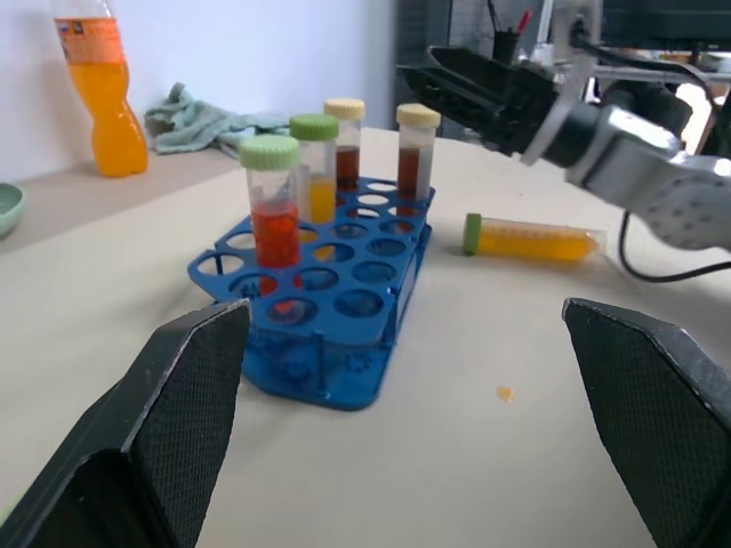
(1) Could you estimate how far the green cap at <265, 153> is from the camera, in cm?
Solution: about 23.8cm
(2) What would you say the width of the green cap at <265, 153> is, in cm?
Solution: about 3.1cm
